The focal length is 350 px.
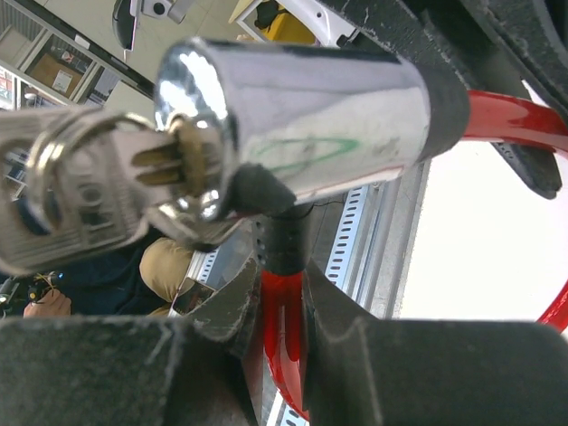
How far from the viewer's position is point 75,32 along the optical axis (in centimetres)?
214.9

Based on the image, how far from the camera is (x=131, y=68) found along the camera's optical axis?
2395 mm

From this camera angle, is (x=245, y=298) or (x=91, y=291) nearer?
(x=245, y=298)

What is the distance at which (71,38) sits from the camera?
2.142 m

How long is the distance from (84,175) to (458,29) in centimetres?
13.3

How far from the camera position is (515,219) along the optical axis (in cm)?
32.0

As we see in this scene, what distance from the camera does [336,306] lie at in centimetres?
8.6

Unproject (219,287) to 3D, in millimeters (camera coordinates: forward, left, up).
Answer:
(683, 126, -144)

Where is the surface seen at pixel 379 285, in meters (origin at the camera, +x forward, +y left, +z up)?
(0.405, -0.110, -0.083)

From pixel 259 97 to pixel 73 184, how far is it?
0.036 m

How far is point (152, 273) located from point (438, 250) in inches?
26.25

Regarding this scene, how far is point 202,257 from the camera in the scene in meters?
0.799

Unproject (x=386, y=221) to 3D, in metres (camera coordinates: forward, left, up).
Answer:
(0.441, -0.129, -0.010)

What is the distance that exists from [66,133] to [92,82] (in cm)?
278.4

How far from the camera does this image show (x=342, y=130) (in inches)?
2.86

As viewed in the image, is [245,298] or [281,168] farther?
[245,298]

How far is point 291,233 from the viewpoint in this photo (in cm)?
9.1

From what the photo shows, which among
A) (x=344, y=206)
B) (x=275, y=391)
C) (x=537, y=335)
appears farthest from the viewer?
(x=344, y=206)

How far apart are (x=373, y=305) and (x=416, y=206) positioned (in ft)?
0.414

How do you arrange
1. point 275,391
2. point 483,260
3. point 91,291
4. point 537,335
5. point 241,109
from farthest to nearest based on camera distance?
point 91,291, point 275,391, point 483,260, point 241,109, point 537,335

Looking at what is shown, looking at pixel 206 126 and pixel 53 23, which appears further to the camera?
pixel 53 23

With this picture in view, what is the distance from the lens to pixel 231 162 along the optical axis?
0.218ft

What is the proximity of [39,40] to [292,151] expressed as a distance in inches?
111.71
